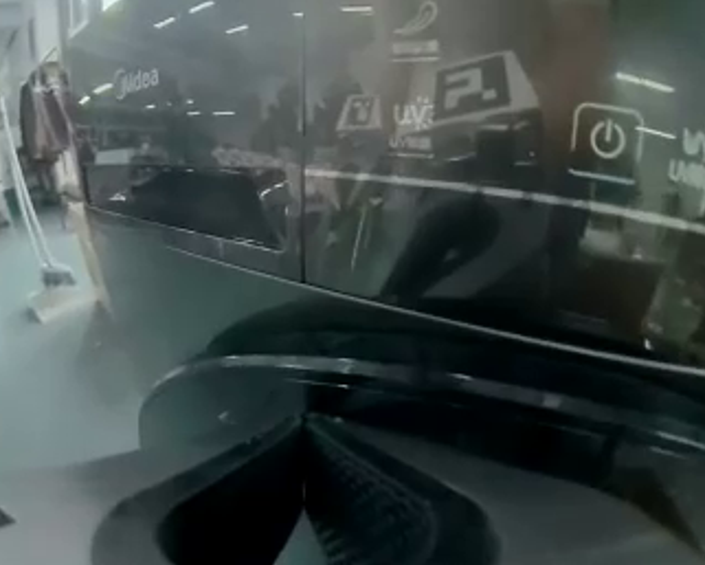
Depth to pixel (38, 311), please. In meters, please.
approximately 1.162m
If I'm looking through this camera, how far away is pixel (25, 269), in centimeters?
approximately 156.8cm
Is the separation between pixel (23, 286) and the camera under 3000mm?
yes
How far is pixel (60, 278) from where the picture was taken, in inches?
approximately 49.4in
